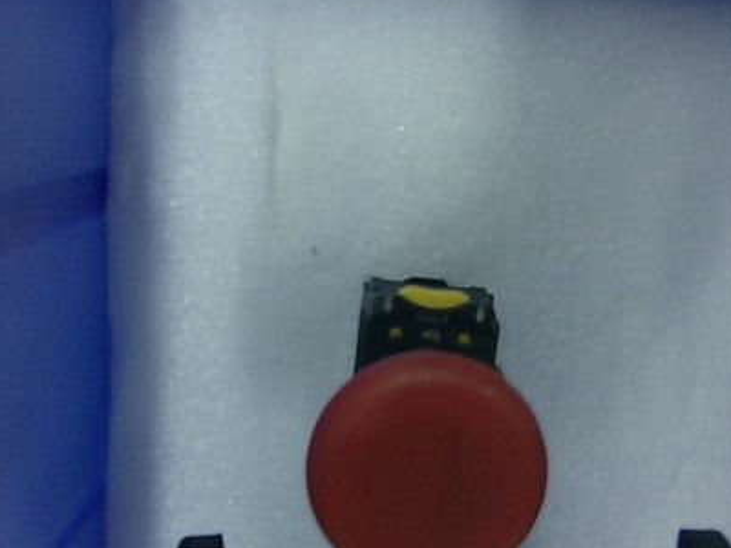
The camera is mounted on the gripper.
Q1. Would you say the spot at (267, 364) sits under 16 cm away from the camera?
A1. No

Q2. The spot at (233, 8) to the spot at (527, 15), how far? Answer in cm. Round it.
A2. 7 cm

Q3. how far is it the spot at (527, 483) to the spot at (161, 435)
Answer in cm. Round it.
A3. 11 cm

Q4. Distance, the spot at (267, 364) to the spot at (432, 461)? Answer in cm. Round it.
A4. 9 cm

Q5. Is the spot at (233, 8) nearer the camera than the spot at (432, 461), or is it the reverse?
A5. The spot at (432, 461)

